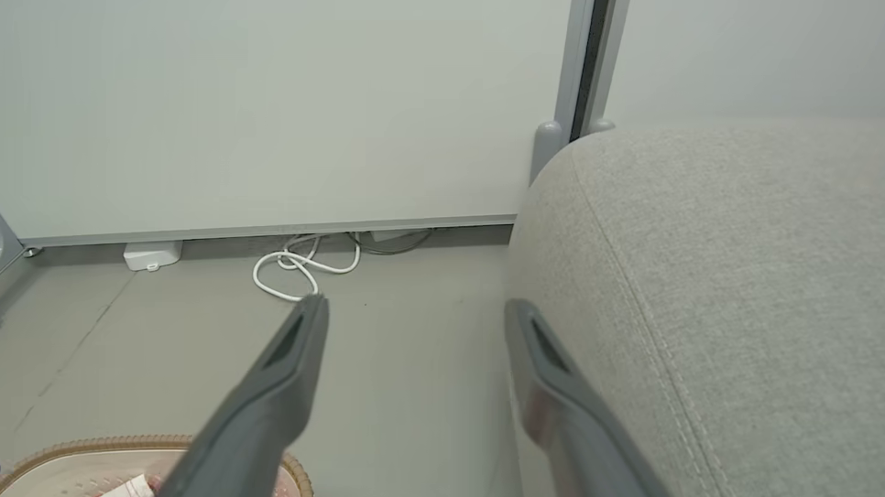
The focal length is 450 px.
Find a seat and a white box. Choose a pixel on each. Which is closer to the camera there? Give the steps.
Seat: pixel (800, 329), depth ≈ 19.5 cm
White box: pixel (151, 255), depth ≈ 82.4 cm
Depths: 19.5 < 82.4
Closer to the camera: seat
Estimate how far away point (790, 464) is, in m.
0.16
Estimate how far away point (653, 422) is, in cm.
20.1
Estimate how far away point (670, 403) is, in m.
0.20
